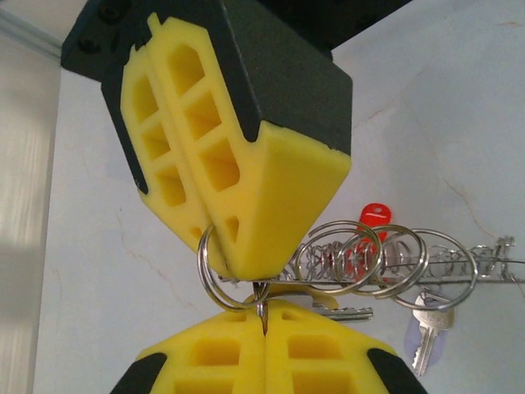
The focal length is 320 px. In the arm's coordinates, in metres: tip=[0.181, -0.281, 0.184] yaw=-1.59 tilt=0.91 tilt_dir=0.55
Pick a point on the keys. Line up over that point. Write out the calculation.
Keys: pixel (424, 324)
Spot straight below the gripper: (402, 299)
Error right in the image ≈ 0.009 m
Error up in the image ≈ -0.016 m
Image right, in the arm's axes = (cos(yaw), sin(yaw)) = (cos(-1.59), sin(-1.59)) = (-0.019, -1.000)
Image up, in the arm's axes = (-sin(yaw), cos(yaw)) = (1.000, -0.019)
Move = error right * image right + error up * image up = 0.009 * (-0.019, -1.000) + (-0.016) * (1.000, -0.019) = (-0.016, -0.009) m
Goal = tip + move = (0.181, -0.281) + (-0.016, -0.009) = (0.165, -0.290) m
Distance to move = sqrt((-0.016)^2 + (-0.009)^2) = 0.018 m
Lined up to begin with (within 0.02 m)? 0.018 < 0.02, so yes
